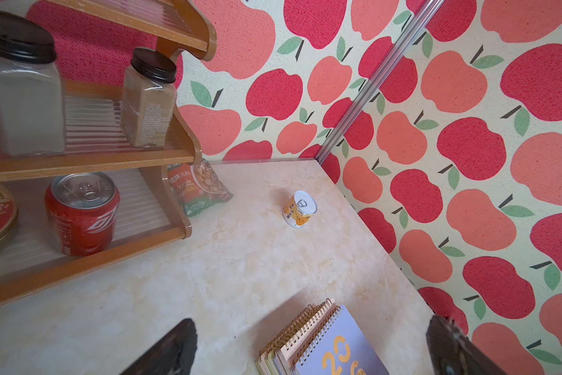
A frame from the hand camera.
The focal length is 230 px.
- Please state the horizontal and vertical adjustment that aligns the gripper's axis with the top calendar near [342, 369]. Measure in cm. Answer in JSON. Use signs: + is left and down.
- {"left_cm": -5.4, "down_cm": 30.2}
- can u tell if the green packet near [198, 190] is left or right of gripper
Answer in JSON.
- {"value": "left"}
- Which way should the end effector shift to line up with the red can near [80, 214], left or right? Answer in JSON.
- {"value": "left"}
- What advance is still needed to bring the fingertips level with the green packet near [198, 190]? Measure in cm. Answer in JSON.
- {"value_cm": 36.4}
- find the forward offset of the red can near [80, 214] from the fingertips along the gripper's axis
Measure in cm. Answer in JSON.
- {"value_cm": 15.8}
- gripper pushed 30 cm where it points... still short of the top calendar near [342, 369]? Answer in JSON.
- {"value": false}
